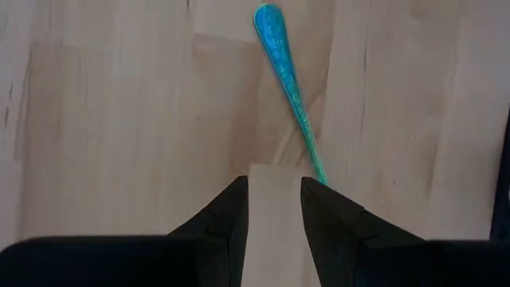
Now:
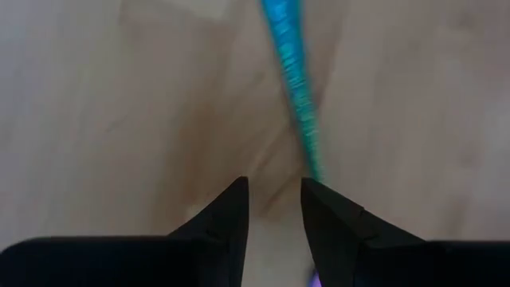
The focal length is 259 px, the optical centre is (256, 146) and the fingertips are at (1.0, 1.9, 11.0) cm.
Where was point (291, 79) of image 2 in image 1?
[287, 86]
